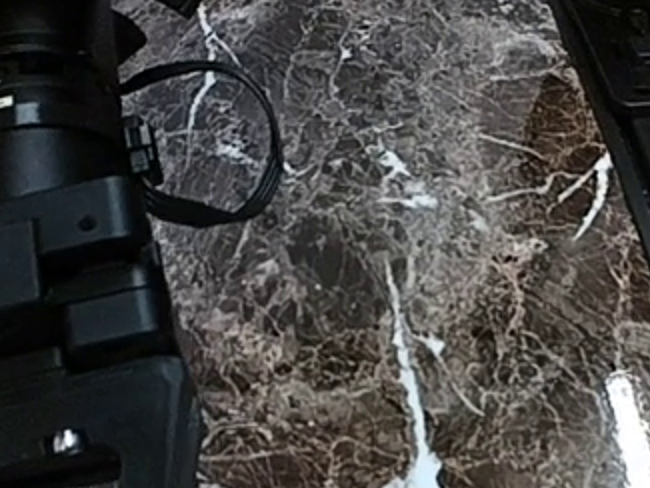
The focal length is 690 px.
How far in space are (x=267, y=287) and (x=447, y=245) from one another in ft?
0.280

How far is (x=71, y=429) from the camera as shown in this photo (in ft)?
0.390

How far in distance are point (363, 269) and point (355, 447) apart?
8.4 centimetres

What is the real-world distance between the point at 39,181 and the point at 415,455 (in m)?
0.180

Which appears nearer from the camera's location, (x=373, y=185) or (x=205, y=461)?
(x=205, y=461)

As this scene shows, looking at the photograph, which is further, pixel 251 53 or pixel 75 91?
pixel 251 53

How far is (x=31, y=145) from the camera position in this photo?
145mm

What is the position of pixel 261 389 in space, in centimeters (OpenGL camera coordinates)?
(-2.8, -6.2, -28.8)

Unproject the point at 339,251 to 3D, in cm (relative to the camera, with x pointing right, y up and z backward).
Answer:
(0.7, -0.3, -32.1)

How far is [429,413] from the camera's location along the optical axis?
268 millimetres

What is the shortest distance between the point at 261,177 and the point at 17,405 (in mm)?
243

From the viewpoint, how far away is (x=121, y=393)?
12.1 cm

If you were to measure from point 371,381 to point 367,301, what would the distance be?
0.126ft

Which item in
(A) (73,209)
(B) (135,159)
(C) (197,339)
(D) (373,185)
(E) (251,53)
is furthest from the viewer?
(E) (251,53)

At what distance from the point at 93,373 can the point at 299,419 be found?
0.166 metres

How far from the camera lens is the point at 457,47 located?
0.391 m

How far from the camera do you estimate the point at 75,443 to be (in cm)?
11.9

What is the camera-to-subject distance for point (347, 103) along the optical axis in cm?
37.8

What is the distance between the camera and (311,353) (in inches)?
11.54

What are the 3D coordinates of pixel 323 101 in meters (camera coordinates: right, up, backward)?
(-0.001, 0.081, -0.383)

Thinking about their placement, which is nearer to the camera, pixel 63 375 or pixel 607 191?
pixel 63 375

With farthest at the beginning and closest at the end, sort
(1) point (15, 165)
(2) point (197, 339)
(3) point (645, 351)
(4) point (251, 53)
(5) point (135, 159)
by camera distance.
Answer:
1. (4) point (251, 53)
2. (2) point (197, 339)
3. (3) point (645, 351)
4. (5) point (135, 159)
5. (1) point (15, 165)

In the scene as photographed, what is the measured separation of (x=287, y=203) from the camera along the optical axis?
1.130 feet
